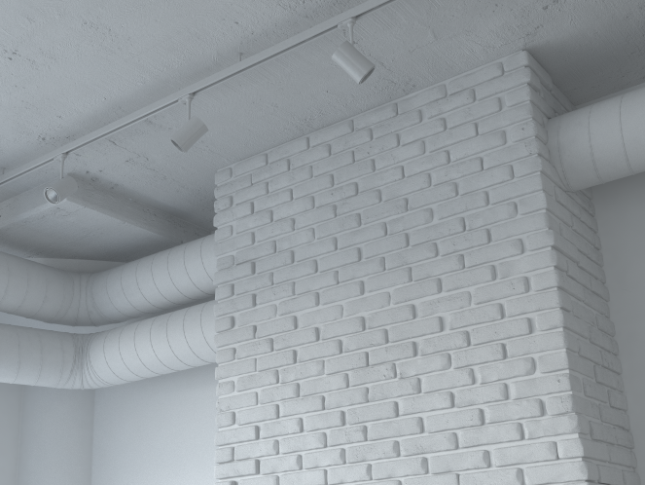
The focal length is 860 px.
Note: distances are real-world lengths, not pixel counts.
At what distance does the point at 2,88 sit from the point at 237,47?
1010 mm

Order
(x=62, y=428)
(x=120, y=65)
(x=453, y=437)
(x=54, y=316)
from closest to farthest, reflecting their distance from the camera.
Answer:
(x=453, y=437)
(x=120, y=65)
(x=54, y=316)
(x=62, y=428)

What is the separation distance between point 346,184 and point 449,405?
1108 millimetres

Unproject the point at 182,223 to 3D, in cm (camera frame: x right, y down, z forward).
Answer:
(-80, -11, 490)

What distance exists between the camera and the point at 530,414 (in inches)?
119

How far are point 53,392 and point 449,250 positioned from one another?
9.61 feet

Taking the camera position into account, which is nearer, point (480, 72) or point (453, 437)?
point (453, 437)

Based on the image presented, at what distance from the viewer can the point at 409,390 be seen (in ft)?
10.9

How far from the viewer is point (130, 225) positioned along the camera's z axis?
4.59 m

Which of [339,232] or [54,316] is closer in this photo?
[339,232]

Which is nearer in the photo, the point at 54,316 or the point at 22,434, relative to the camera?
the point at 54,316

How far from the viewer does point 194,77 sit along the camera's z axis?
3541 millimetres

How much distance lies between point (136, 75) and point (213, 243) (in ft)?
3.64

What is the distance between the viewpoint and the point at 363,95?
3742mm

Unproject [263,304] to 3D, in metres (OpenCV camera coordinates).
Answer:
(-0.27, 0.28, 3.91)

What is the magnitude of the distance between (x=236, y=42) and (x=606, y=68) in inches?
60.9

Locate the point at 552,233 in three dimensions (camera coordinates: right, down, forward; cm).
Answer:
(84, -3, 317)

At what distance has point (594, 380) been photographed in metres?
3.20

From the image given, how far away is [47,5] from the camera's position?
3.06 metres

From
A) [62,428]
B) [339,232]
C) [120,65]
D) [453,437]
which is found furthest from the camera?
[62,428]

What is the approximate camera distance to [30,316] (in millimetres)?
4703

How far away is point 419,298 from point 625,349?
2.83ft

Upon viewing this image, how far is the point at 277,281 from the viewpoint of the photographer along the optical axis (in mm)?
3880
